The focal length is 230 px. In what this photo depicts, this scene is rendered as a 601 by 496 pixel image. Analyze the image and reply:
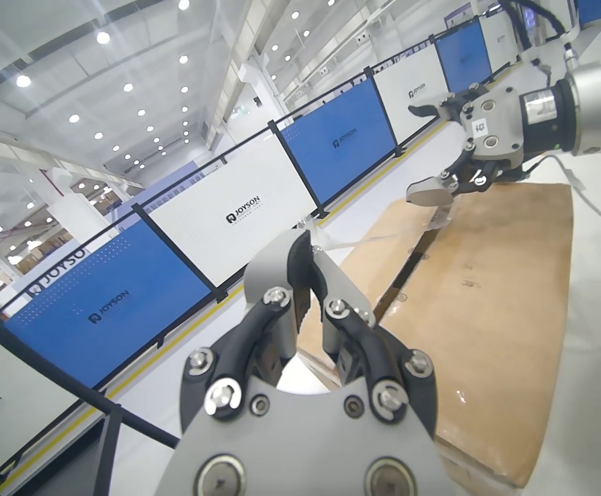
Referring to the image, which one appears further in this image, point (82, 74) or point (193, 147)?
point (193, 147)

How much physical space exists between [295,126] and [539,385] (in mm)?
2644

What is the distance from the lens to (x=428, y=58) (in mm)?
2938

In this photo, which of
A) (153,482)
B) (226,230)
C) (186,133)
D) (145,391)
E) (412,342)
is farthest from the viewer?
(186,133)

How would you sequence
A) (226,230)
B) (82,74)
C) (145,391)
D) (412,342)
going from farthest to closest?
(82,74) > (226,230) > (145,391) > (412,342)

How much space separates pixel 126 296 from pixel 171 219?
769 mm

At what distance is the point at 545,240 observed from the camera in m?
0.194

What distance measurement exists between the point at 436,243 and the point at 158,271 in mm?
2279

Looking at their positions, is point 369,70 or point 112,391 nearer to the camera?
point 112,391

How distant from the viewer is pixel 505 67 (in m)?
3.800

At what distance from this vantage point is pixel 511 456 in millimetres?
107

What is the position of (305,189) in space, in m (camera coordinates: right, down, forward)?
(-0.006, -0.661, 2.562)

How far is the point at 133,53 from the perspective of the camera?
511.9 centimetres

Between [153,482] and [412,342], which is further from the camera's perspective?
[153,482]

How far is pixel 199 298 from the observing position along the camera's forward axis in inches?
86.26

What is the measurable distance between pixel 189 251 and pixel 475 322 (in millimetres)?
2328

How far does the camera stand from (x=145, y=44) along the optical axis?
5.141m

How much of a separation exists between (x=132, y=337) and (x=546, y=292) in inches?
103.81

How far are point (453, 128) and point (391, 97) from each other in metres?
0.891

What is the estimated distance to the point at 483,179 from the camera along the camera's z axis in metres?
0.215

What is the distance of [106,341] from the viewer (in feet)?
6.118

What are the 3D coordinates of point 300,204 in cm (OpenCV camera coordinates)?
(-6.4, -50.2, 257.3)

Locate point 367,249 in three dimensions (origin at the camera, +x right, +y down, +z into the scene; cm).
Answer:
(8.8, 0.3, 32.6)
